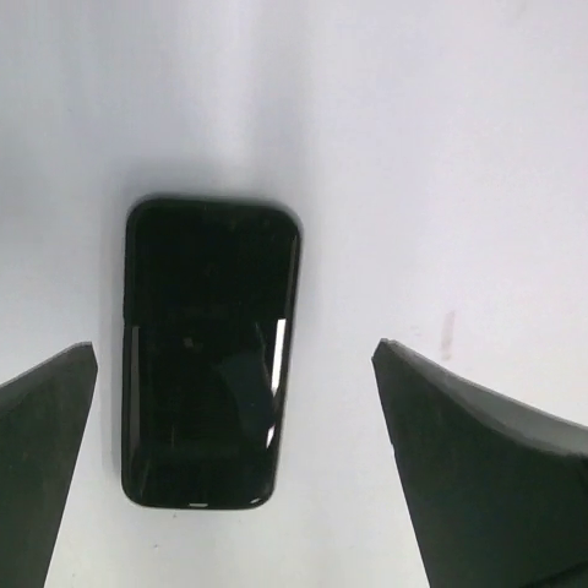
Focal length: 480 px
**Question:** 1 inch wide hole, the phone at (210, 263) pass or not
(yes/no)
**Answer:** no

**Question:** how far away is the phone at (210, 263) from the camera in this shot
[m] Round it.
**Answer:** It's roughly 0.20 meters from the lens.

